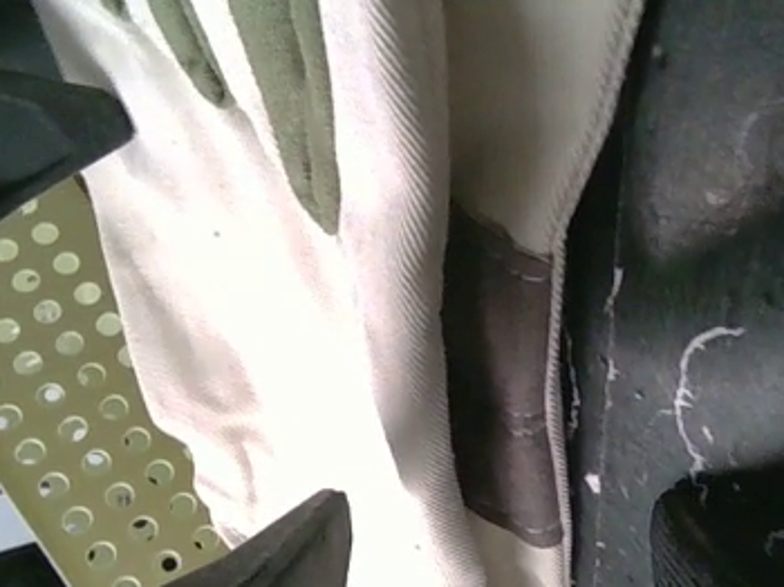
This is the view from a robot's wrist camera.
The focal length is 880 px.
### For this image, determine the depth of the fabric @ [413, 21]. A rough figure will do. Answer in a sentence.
The photo places the fabric @ [413, 21] at a depth of 10 cm.

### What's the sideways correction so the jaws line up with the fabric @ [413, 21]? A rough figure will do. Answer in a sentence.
The off-center distance of the fabric @ [413, 21] from the gripper centerline is 1 cm to the left.

